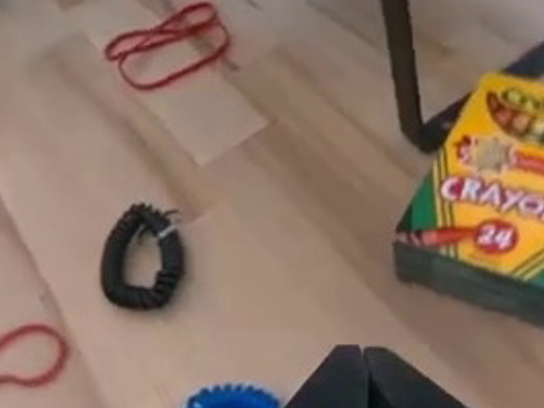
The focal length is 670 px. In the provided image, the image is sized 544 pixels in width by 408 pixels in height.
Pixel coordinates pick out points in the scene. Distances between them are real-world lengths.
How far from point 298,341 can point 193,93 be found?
0.173m

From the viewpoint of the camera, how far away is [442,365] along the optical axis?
0.236 metres

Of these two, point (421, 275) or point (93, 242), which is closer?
point (421, 275)

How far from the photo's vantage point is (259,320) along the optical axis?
0.270 meters

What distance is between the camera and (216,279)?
0.949 feet

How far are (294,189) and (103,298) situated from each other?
0.099 metres

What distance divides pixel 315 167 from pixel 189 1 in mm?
179

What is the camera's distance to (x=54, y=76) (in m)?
0.424

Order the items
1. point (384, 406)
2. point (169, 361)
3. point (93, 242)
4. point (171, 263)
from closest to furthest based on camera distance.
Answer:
point (384, 406) → point (169, 361) → point (171, 263) → point (93, 242)

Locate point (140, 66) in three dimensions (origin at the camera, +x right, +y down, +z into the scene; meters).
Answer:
(-0.077, -0.080, 0.406)

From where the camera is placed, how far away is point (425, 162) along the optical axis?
300mm

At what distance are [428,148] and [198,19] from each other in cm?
18.8

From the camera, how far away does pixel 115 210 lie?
1.097 ft

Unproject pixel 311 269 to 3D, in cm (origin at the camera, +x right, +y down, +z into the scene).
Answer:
(1.7, 2.8, 27.9)

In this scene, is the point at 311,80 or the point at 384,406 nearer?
the point at 384,406

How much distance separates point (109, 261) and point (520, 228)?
17.7 centimetres

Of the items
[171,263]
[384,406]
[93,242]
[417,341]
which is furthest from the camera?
[93,242]

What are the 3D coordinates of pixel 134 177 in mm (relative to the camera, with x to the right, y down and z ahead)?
(-69, -13, 346)

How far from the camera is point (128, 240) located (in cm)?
31.1

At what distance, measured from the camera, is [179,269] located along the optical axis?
291 millimetres

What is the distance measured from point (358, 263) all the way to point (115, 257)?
11.0cm

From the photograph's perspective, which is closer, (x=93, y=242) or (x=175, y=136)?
(x=93, y=242)

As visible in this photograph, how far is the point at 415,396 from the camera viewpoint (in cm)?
8.1
